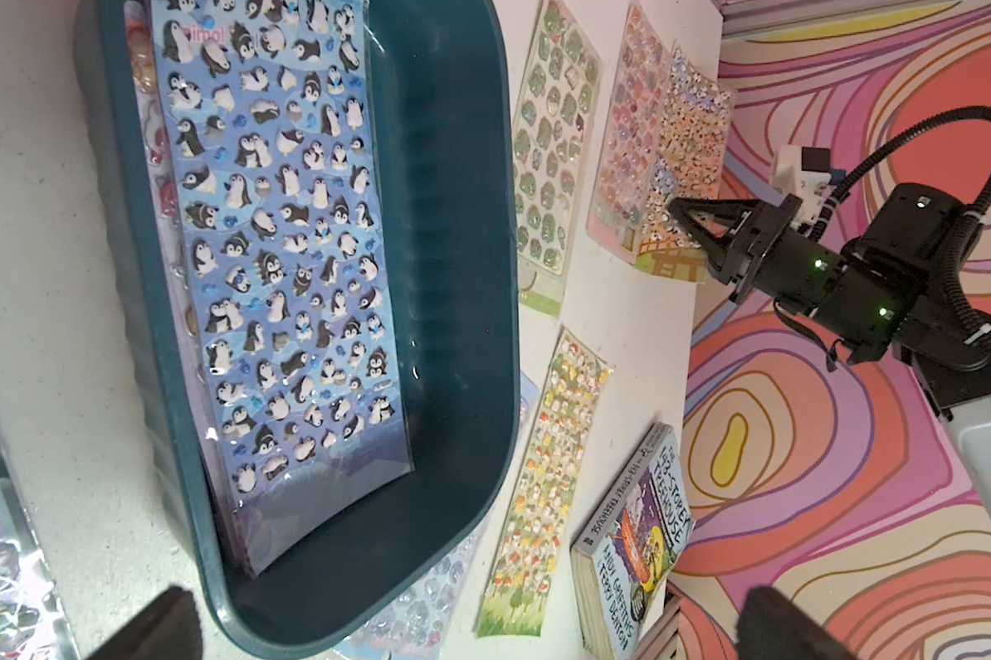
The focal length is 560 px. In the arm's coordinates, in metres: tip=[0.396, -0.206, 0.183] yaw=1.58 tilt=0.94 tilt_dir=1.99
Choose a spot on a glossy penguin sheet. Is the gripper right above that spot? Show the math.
Glossy penguin sheet: pixel (270, 235)
Where the gripper would land: (182, 464)
Offset right in the picture ≈ 0.067 m
Offset up in the picture ≈ 0.059 m
Picture right, in the arm's axes = (cos(yaw), sin(yaw)) = (cos(1.58), sin(1.58)) = (-0.009, 1.000)
Picture up, in the arm's axes = (-sin(yaw), cos(yaw)) = (-1.000, -0.009)
Move = offset right · picture right + offset up · picture up = 0.067 · (-0.009, 1.000) + 0.059 · (-1.000, -0.009) = (-0.060, 0.066) m
New position = tip + move = (0.396, -0.206) + (-0.060, 0.066) = (0.336, -0.140) m
Distance to move = √((-0.060)² + 0.066²) = 0.089 m
Lined up (within 0.02 m)? 0.089 ≥ 0.02, so no
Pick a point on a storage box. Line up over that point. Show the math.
Storage box: pixel (441, 206)
Where the gripper would land: (182, 464)
Offset right in the picture ≈ 0.148 m
Offset up in the picture ≈ 0.072 m
Picture right, in the arm's axes = (cos(yaw), sin(yaw)) = (cos(1.58), sin(1.58)) = (-0.009, 1.000)
Picture up, in the arm's axes = (-sin(yaw), cos(yaw)) = (-1.000, -0.009)
Move = offset right · picture right + offset up · picture up = 0.148 · (-0.009, 1.000) + 0.072 · (-1.000, -0.009) = (-0.073, 0.147) m
New position = tip + move = (0.396, -0.206) + (-0.073, 0.147) = (0.323, -0.059) m
Distance to move = √((-0.073)² + 0.147²) = 0.164 m
Lined up before the move (within 0.02 m)? 0.164 ≥ 0.02, so no
